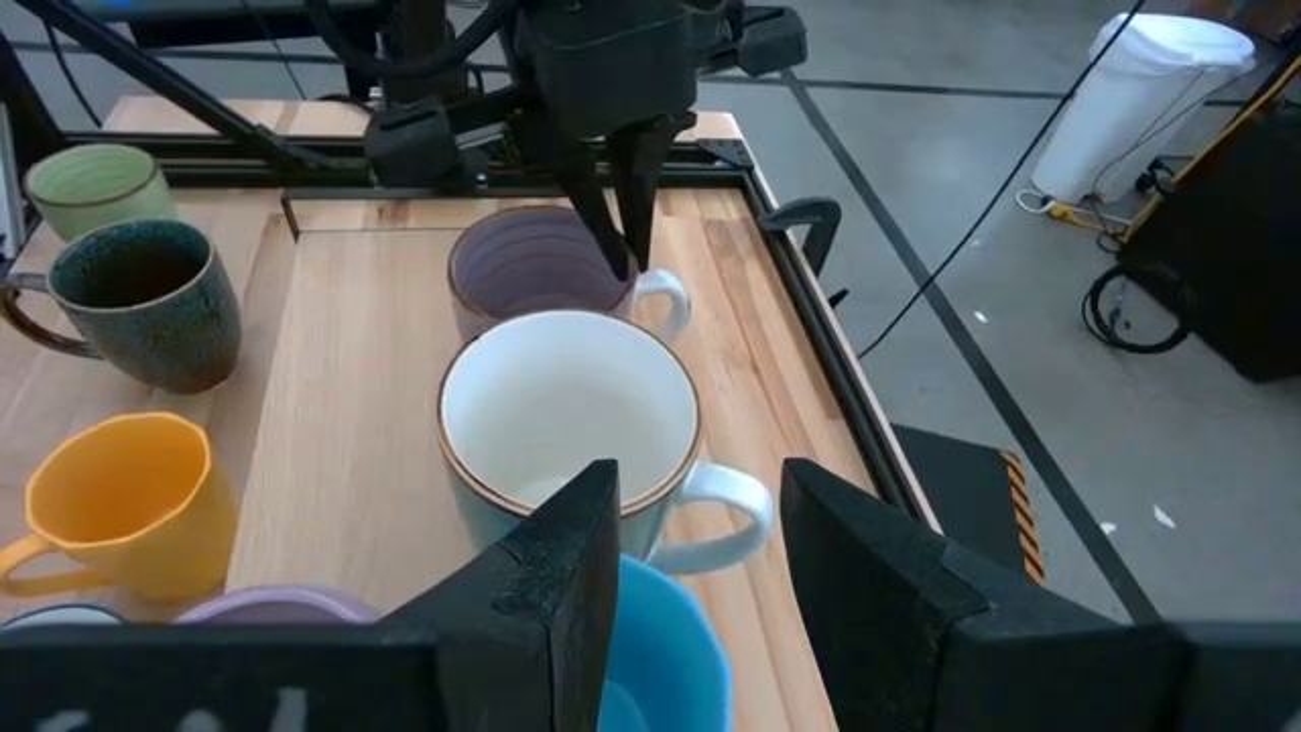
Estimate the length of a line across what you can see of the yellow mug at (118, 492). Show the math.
Real size ≈ 9.6 cm
Edge pixels: (117, 582), (119, 417)
Size in pixels = √((119 - 117)² + (582 - 417)²) = 165 px
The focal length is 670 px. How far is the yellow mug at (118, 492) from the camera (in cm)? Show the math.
Depth = focal length × real size / size in pixels = 670 × 9.6 / 165 = 39.0 cm
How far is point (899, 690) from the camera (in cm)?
6.7
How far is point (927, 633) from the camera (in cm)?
6.1
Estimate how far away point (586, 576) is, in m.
0.08
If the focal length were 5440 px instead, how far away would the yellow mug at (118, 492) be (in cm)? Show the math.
Depth = focal length × real size / size in pixels = 5440 × 9.6 / 165 = 316.5 cm
